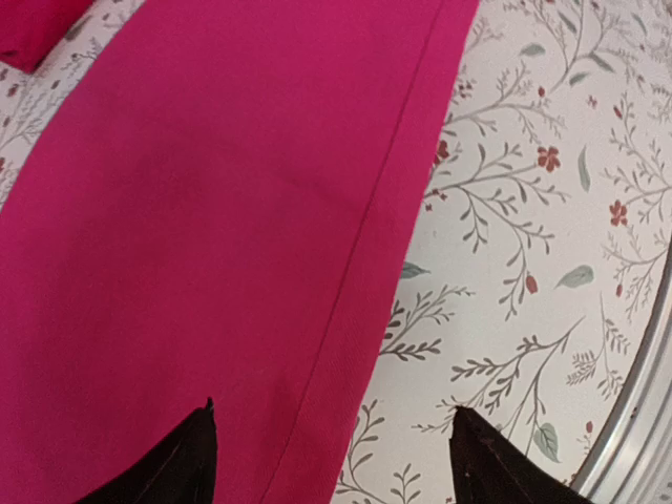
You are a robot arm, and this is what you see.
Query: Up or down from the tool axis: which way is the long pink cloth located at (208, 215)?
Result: up
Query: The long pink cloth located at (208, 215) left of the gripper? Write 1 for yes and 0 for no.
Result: 1
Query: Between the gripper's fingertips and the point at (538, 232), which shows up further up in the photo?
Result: the point at (538, 232)
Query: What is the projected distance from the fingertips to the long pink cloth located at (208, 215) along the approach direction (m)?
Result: 0.10 metres
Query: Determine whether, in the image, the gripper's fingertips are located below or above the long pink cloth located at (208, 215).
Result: below
